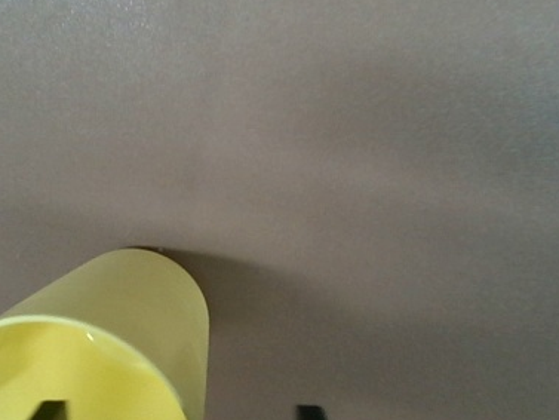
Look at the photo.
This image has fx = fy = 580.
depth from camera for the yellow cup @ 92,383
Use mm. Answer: Roughly 211 millimeters.
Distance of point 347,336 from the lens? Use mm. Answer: The camera is 223 millimeters from point 347,336.
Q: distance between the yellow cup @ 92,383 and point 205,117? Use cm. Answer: 10.9 centimeters
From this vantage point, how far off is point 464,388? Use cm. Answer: 22.7 centimeters from the camera.
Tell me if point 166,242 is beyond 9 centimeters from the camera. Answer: Yes
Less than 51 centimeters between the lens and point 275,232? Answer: Yes
